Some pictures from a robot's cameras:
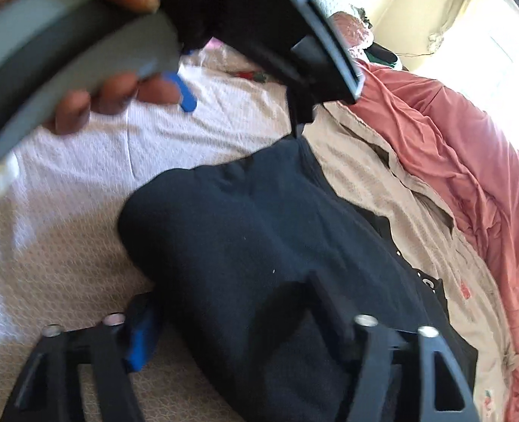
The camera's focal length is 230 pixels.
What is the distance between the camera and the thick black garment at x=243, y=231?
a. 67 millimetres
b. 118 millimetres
b
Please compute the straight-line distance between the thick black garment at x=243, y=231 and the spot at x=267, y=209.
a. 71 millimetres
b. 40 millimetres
b
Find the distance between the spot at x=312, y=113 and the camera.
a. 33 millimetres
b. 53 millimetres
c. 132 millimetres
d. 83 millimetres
c
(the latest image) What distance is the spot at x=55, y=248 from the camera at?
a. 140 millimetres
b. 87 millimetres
b
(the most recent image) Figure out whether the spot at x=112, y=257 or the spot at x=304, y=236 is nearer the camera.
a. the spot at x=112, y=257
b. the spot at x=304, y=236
a
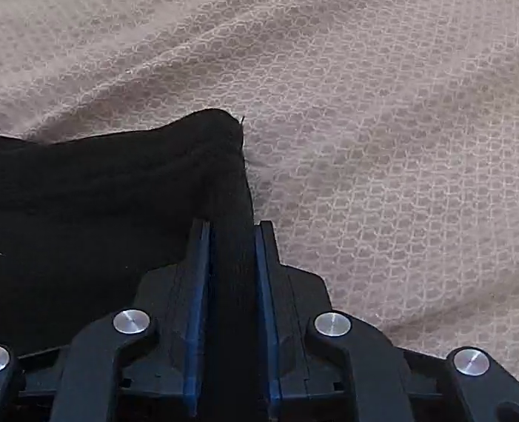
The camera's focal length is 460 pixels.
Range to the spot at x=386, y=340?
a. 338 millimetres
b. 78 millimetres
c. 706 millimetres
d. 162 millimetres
b
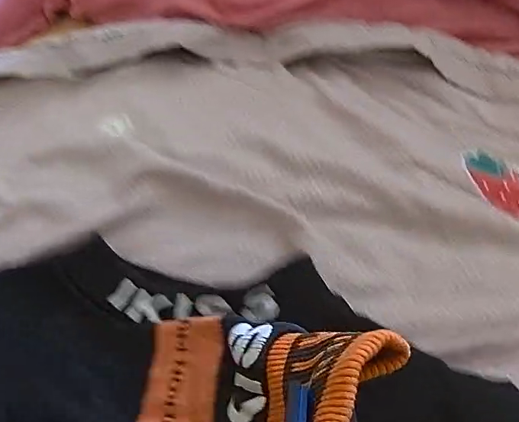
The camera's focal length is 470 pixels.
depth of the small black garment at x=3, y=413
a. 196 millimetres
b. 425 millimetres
a
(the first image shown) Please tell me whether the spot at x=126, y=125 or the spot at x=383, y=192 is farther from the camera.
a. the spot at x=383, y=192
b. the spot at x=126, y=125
a
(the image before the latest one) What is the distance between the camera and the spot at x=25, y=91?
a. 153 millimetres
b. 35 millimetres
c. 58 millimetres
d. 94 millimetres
a
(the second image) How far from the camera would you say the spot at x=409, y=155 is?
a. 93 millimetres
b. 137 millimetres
b
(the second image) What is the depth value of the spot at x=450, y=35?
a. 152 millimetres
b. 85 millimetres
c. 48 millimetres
a
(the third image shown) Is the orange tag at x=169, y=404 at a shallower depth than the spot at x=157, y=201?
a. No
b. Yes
b
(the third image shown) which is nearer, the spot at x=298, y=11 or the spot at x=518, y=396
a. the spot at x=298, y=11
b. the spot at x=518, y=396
b
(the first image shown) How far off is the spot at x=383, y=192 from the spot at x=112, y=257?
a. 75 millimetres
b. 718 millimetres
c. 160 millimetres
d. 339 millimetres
d
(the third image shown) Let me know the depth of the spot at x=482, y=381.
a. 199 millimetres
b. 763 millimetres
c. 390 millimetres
a
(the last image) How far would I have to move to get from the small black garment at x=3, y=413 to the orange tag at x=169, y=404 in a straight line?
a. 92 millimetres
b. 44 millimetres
a
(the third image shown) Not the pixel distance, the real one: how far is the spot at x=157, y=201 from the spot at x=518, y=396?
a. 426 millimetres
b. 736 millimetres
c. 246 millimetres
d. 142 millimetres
c
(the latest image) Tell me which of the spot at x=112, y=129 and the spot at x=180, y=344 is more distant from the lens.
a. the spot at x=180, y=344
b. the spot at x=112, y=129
b
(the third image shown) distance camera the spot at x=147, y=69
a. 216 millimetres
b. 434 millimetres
b
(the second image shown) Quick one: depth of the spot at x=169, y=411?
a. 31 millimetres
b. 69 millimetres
b
